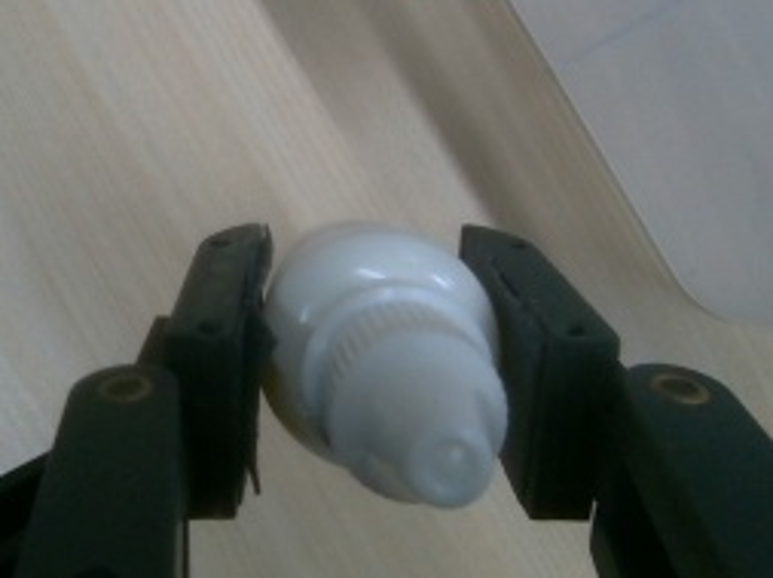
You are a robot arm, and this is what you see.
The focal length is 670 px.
(1) Is the small white bottle seen at (383, 371)'s width bigger than 0.01 m?
(A) No (B) Yes
Solution: (B) Yes
(2) Please tell me the depth of the small white bottle seen at (383, 371) as seen from the camera.
(A) 0.159 m (B) 0.105 m (C) 0.241 m (D) 0.070 m
Solution: (D) 0.070 m
